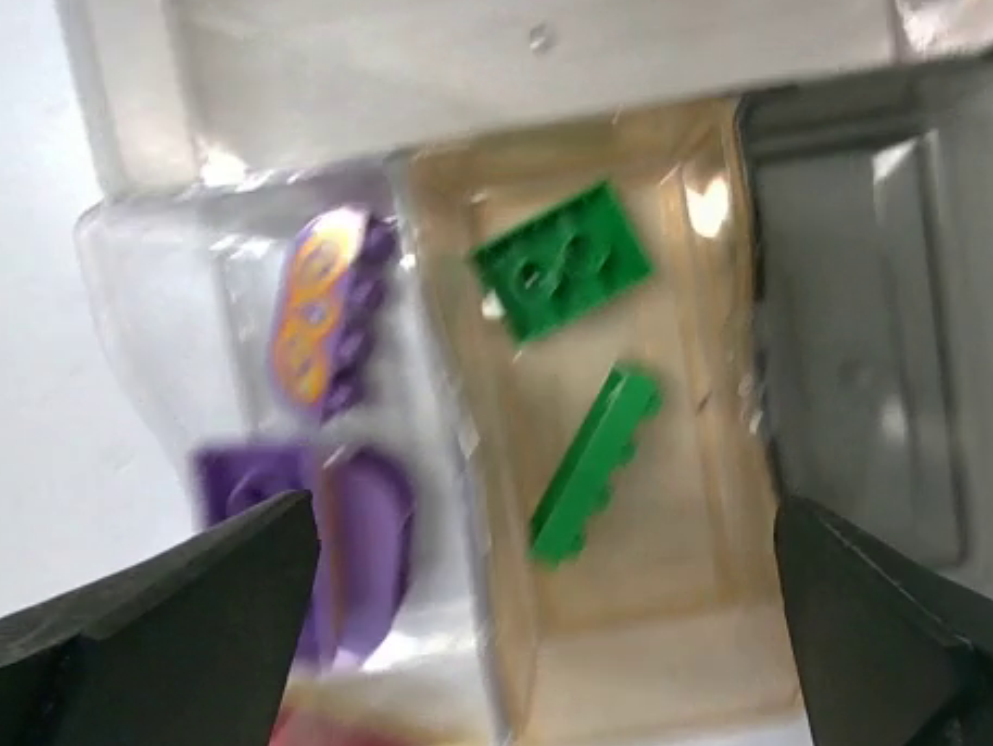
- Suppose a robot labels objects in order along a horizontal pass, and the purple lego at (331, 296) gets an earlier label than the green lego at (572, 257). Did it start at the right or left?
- Left.
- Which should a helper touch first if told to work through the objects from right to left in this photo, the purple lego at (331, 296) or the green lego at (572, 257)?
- The green lego.
